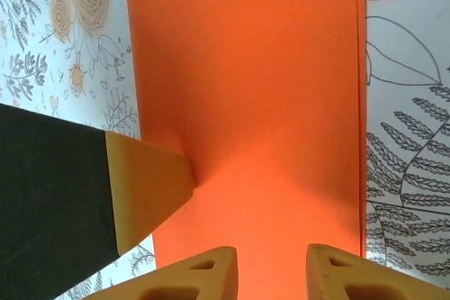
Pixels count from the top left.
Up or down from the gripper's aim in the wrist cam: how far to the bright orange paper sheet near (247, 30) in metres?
up 0.051
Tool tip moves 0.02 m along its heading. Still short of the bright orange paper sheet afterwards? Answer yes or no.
yes
